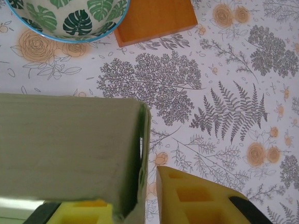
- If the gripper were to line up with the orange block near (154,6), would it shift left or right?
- Right
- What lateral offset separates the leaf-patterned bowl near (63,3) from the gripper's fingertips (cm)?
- 9.4 centimeters to the left
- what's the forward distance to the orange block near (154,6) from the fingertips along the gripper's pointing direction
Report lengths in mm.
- About 227 millimeters
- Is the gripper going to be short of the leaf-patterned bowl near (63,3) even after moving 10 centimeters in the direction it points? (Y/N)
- Y
